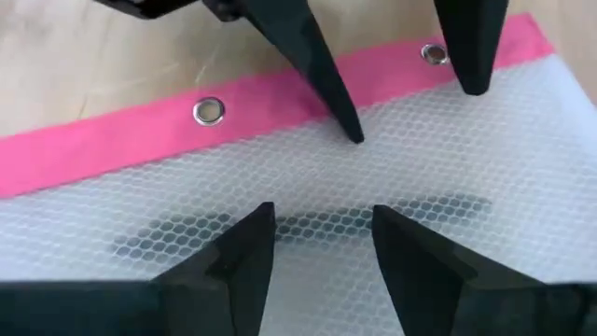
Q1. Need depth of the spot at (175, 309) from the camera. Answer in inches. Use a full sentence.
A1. The camera is separated from the spot at (175, 309) by 1.4 in.

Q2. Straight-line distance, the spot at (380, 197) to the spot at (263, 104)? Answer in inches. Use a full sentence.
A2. distance from the spot at (380, 197) to the spot at (263, 104) is roughly 2.5 in

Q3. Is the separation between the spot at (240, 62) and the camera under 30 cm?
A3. Yes.

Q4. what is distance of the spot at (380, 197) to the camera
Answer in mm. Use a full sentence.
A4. The spot at (380, 197) lies at roughly 127 mm from the camera.

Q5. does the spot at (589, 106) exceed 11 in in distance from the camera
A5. No.

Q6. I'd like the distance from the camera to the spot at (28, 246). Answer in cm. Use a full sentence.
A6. In camera coordinates, the spot at (28, 246) has a depth of 11.6 cm.

